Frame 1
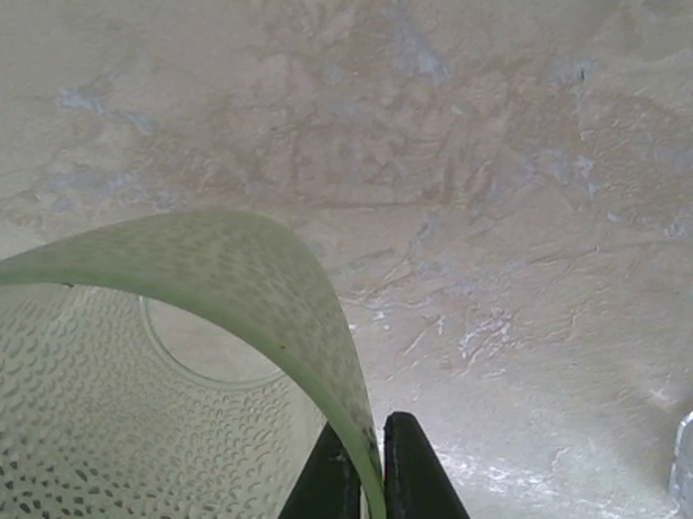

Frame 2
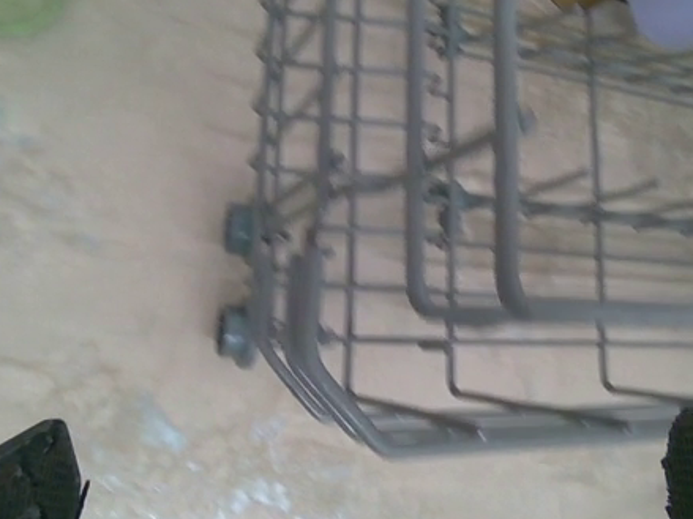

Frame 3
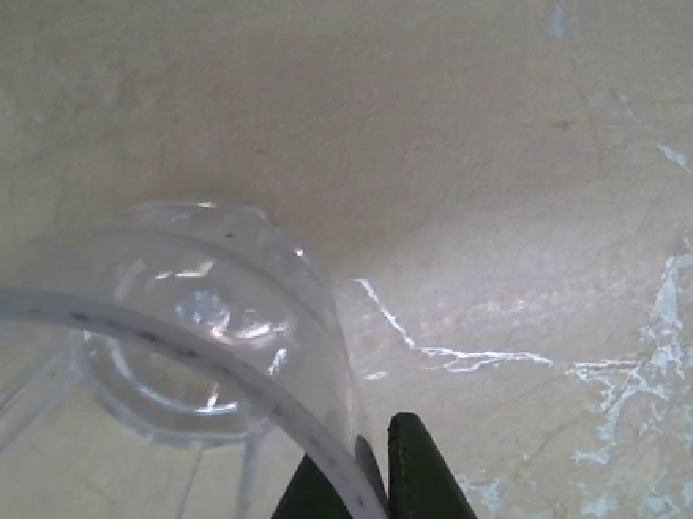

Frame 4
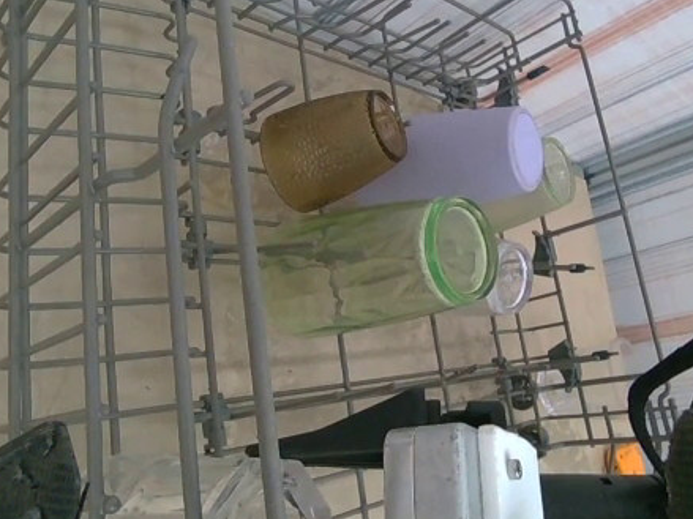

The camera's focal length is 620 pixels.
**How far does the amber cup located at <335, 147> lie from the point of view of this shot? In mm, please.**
Roughly 387 mm

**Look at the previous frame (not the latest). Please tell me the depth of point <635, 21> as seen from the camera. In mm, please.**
Roughly 139 mm

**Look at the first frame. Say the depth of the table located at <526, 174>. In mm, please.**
Roughly 210 mm

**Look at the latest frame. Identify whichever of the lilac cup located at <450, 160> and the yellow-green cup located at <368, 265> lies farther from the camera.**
The lilac cup

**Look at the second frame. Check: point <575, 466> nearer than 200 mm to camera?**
No

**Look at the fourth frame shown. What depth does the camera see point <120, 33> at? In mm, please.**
Roughly 423 mm

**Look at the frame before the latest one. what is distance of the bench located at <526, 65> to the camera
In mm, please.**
Roughly 141 mm

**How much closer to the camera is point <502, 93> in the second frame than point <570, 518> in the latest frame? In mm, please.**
97 mm

